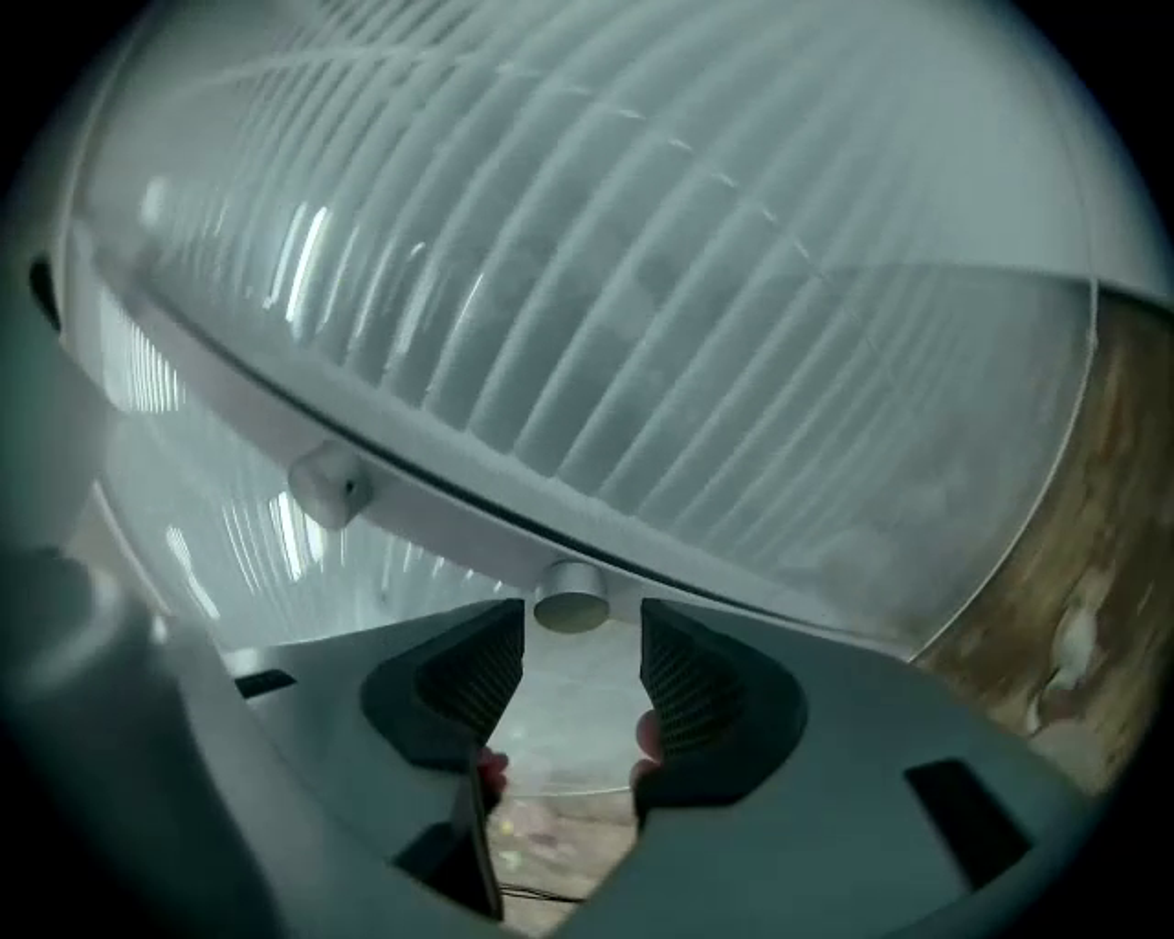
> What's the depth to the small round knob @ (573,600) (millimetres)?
Around 95 mm.
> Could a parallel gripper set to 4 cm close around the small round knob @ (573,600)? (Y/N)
Y.
